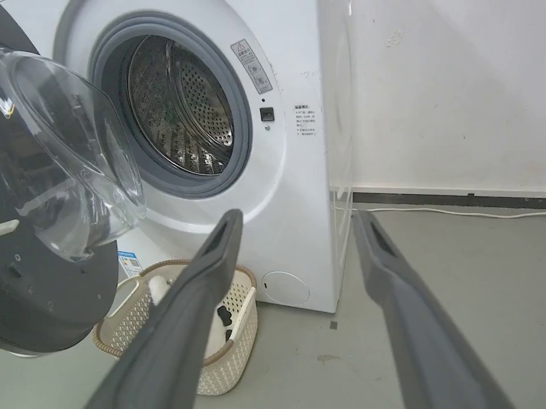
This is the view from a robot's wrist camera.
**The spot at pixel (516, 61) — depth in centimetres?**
68

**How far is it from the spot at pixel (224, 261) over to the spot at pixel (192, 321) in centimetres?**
2

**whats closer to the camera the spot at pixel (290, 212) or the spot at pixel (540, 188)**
spot at pixel (290, 212)

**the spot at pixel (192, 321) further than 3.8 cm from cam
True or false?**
True.

